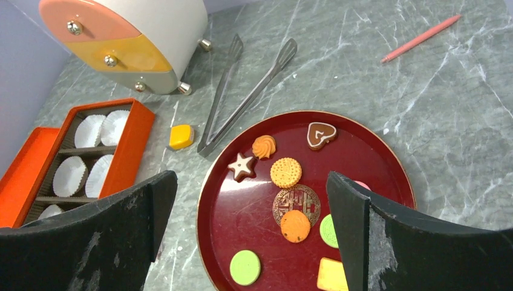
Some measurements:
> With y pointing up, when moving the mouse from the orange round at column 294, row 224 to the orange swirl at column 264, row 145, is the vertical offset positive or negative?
positive
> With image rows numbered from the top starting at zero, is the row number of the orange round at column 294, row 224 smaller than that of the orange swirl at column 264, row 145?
no
